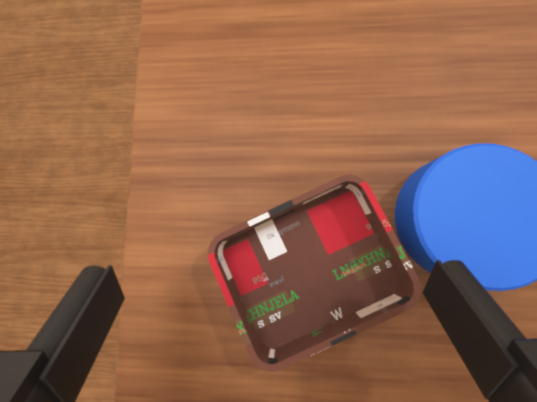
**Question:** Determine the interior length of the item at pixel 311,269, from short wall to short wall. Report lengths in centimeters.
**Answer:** About 6.5 centimetres

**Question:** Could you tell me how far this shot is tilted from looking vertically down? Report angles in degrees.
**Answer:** About 8°

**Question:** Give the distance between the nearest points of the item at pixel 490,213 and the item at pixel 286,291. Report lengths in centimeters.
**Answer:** About 0.6 centimetres

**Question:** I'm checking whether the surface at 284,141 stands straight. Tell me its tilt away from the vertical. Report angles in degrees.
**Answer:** About 90°

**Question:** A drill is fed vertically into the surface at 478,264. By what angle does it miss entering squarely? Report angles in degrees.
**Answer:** About 0°

